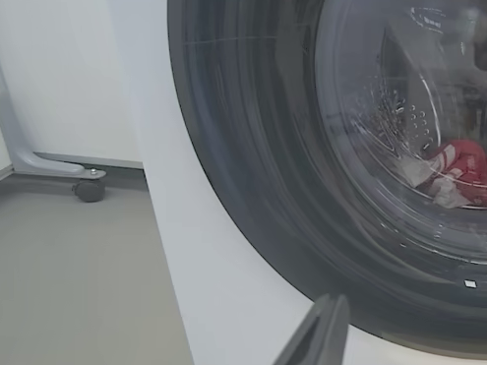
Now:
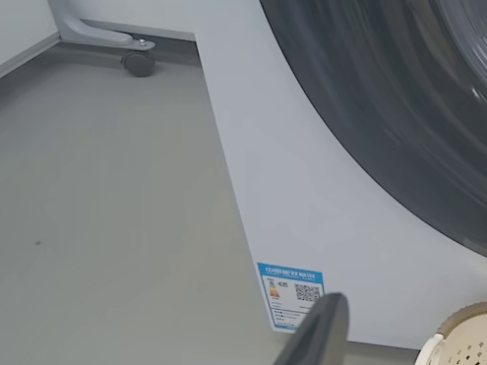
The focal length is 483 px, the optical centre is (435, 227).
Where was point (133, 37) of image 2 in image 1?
[84, 167]
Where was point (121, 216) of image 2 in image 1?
[70, 338]
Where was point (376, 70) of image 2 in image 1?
[298, 211]
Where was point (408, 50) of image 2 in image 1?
[323, 195]
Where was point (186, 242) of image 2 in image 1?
[133, 358]
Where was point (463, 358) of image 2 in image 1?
out of view
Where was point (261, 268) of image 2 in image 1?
out of view
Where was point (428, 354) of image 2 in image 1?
out of view
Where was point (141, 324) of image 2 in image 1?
out of view
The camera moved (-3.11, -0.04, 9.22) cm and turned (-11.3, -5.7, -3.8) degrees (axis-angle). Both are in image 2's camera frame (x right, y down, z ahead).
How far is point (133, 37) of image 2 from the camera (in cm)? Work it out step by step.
Same point in image 1: (84, 167)
Lens distortion: too large to triangulate
Estimated depth ≈ 94.8 cm
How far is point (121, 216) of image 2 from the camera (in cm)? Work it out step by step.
Same point in image 1: (70, 338)
Lens distortion: too large to triangulate
Estimated depth ≈ 64.6 cm
